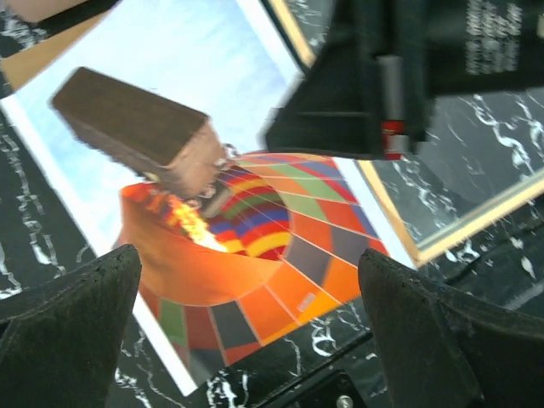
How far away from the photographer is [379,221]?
0.457 metres

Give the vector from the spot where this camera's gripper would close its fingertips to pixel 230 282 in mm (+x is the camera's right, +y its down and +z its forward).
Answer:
(-39, 73, 282)

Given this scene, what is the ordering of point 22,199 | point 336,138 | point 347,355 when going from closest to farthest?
point 336,138, point 22,199, point 347,355

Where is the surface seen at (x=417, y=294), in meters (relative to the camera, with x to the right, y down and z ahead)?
(0.038, 0.024, 0.098)

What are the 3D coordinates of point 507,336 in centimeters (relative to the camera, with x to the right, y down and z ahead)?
(4.1, 2.3, 6.4)

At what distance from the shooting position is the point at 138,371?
1.369 ft

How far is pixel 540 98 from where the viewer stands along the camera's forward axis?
504mm

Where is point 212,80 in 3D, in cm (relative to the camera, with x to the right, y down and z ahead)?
(-7.1, -14.9, 44.0)

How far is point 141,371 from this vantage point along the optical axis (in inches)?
16.44

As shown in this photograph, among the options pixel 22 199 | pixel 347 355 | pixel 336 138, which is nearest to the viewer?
pixel 336 138

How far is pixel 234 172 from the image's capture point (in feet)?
1.426

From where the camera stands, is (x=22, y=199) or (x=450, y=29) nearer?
(x=450, y=29)

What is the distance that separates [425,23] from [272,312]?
1.169 ft

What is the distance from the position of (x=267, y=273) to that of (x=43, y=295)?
0.357 metres

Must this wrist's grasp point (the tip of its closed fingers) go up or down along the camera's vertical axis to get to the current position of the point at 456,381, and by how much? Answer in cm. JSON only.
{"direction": "down", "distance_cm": 1.9}

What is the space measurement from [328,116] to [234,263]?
27.3 cm

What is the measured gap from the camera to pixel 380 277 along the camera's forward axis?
0.416 feet

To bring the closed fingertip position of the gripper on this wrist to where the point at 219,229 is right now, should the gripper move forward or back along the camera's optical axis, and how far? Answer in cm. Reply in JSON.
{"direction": "forward", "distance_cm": 28.1}

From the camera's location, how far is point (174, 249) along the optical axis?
42.3cm

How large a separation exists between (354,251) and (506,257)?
21.1cm

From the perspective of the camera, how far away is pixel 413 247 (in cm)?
46.2

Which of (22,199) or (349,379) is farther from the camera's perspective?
(349,379)

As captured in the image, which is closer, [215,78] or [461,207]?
[215,78]

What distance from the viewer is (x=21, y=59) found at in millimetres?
406

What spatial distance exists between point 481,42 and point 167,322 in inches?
15.60

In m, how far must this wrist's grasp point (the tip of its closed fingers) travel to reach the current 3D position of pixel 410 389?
0.074

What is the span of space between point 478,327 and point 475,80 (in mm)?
123
